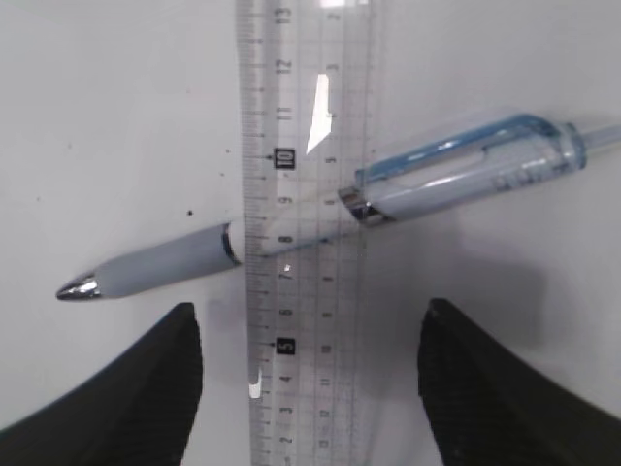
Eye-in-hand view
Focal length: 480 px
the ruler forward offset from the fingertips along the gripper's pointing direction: 24 mm
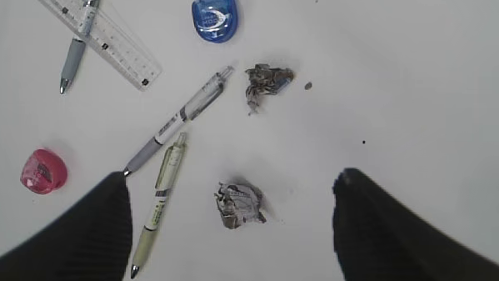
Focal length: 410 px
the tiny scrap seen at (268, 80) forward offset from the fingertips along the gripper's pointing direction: 209 mm
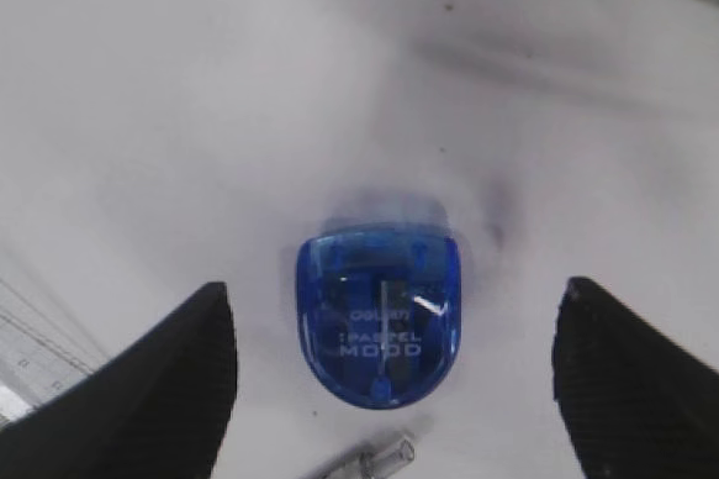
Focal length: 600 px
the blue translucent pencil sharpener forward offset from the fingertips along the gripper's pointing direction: 8 mm
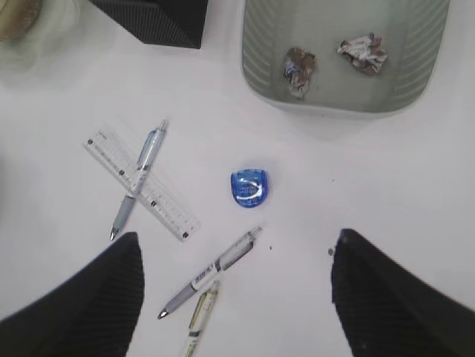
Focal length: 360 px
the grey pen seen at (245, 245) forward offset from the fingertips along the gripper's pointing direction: 211 mm
